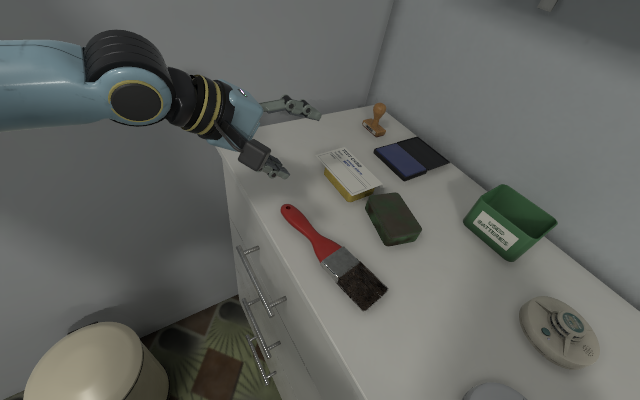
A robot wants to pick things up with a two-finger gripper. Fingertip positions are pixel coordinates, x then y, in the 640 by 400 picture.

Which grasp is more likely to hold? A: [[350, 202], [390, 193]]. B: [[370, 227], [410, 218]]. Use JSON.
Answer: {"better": "B", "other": "slips"}

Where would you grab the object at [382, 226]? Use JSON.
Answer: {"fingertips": [[371, 230], [421, 239]]}

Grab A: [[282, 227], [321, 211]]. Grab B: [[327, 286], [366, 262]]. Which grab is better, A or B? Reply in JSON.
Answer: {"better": "B", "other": "off_balance"}

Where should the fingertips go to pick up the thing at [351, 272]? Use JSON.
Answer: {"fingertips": [[308, 261], [338, 240]]}

